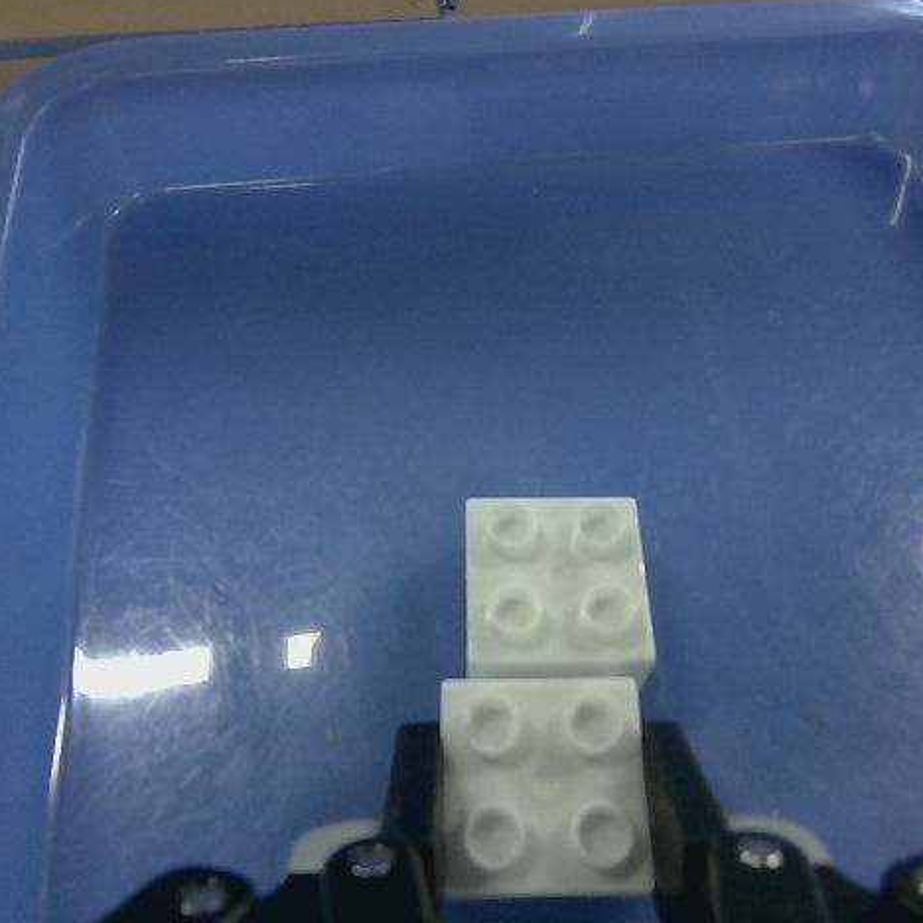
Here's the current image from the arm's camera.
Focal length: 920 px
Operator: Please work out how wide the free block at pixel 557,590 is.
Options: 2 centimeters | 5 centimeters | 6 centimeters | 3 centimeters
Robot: 3 centimeters
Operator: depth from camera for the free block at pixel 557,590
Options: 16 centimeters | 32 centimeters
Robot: 16 centimeters
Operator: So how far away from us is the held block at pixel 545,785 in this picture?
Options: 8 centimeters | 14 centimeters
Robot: 14 centimeters
